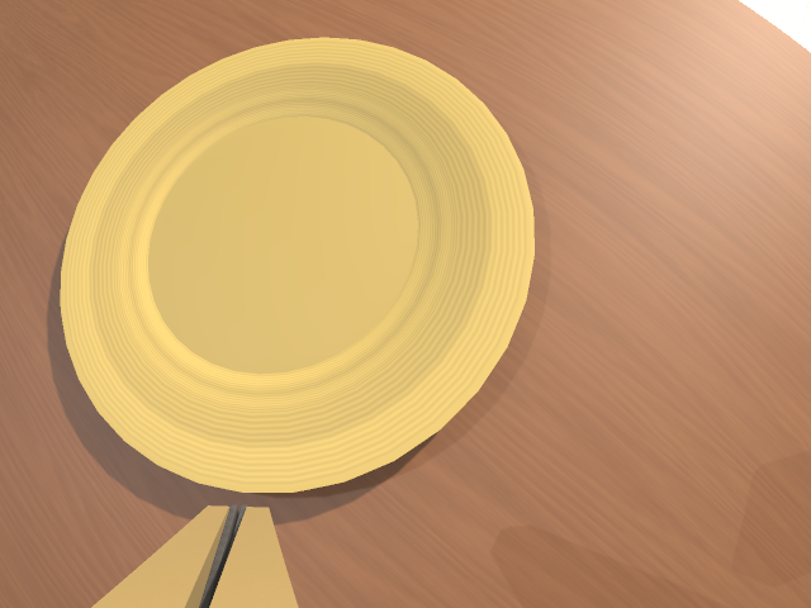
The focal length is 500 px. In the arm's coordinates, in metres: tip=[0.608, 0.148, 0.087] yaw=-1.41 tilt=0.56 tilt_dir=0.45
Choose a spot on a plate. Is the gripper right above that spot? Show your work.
Plate: at (297, 265)
Going straight down, the gripper lands at: (337, 493)
Gap right in the picture ≈ -0.015 m
Gap up in the picture ≈ 0.097 m
Picture right, in the arm's axes = (cos(yaw), sin(yaw)) = (cos(-1.41), sin(-1.41)) = (0.160, -0.987)
Picture up, in the arm's axes = (-sin(yaw), cos(yaw)) = (0.987, 0.160)
Move = gap right · picture right + gap up · picture up = -0.015 · (0.160, -0.987) + 0.097 · (0.987, 0.160) = (0.093, 0.030) m
Goal = tip + move = (0.608, 0.148) + (0.093, 0.030) = (0.701, 0.178) m
Length of the move = √(0.093² + 0.030²) = 0.098 m
Lined up (within 0.02 m)? 0.098 ≥ 0.02, so no
